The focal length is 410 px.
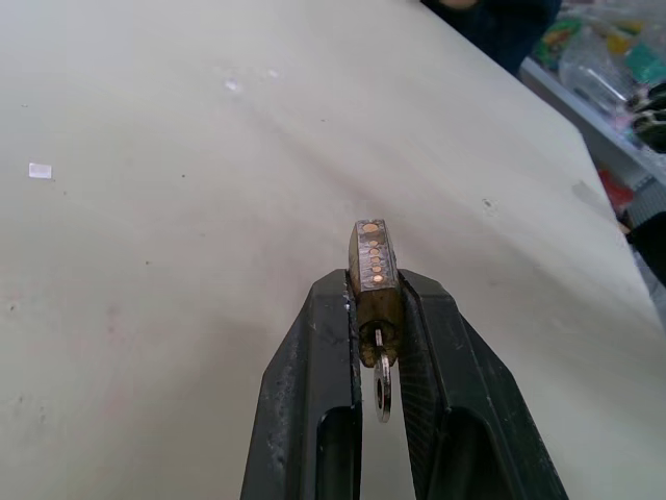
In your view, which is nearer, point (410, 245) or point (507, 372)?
point (507, 372)

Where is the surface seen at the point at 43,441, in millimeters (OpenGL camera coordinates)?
(-50, -33, -70)

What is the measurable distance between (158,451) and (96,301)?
0.036 meters

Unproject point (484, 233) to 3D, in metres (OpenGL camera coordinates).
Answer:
(0.077, 0.009, -0.209)

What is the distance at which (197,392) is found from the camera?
0.087 metres

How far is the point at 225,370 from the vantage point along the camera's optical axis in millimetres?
93

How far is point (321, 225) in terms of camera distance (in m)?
0.145

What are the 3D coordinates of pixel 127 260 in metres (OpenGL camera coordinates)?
(-0.050, -0.002, -0.100)

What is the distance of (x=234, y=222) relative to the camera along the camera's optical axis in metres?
0.125

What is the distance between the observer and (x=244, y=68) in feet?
0.604

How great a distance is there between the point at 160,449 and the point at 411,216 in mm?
135

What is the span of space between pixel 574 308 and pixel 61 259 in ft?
0.735

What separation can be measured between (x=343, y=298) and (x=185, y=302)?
4.4 cm

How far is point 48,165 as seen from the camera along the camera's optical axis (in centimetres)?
10.4

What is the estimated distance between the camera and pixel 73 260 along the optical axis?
9.3 cm

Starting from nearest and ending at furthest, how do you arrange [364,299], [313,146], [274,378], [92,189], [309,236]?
[274,378], [364,299], [92,189], [309,236], [313,146]

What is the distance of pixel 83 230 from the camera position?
0.325 feet

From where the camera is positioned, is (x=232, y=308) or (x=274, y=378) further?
(x=232, y=308)

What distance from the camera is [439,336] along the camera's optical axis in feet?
0.230

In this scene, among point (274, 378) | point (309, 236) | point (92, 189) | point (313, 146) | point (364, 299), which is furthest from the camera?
point (313, 146)

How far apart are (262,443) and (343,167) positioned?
13.6 centimetres

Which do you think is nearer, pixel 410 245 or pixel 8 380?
pixel 8 380
